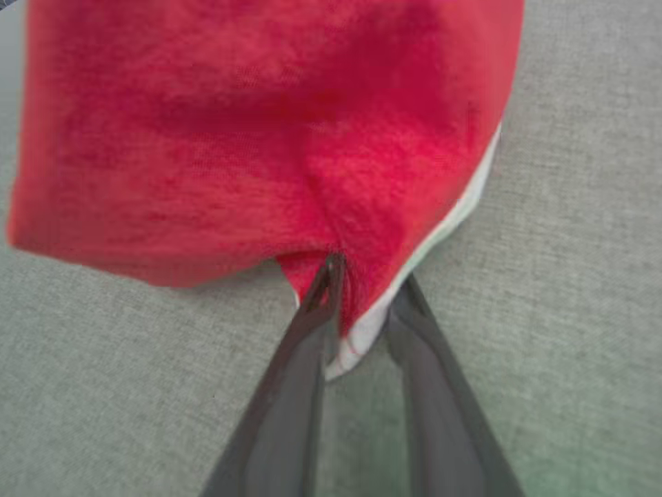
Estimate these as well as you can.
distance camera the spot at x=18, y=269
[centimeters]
14.2 cm.
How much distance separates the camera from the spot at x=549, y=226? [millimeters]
92 mm.
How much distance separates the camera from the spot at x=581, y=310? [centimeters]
8.1 cm.
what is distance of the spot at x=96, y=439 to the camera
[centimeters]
10.4 cm.
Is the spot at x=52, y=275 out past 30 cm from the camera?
No.
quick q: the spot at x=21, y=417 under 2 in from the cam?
No.
